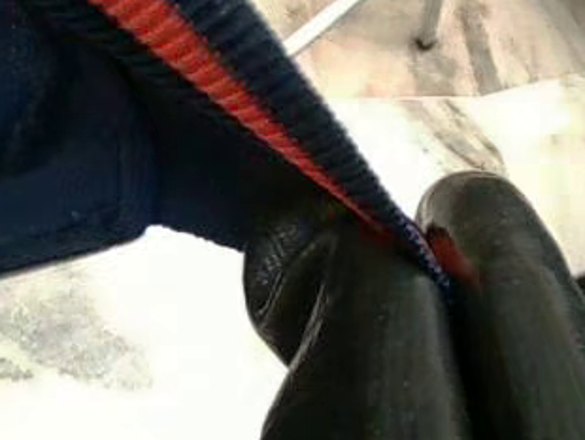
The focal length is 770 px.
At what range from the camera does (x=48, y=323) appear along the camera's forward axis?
843mm

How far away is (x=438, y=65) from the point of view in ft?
4.47

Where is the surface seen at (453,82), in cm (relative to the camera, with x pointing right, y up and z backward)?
(28.7, 24.4, -136.3)

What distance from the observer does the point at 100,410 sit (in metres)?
0.83

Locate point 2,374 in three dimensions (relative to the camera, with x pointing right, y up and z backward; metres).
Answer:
(-0.306, -0.164, -0.800)

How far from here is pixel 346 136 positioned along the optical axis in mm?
70

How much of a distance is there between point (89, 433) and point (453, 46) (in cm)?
95.8

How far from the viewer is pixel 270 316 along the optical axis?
3.42 inches

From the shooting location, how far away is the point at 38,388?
81.0cm

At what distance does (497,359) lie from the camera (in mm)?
61

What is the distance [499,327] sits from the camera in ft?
0.21

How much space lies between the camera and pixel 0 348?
0.81m

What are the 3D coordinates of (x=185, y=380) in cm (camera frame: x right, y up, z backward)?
(-12.5, -18.8, -88.7)
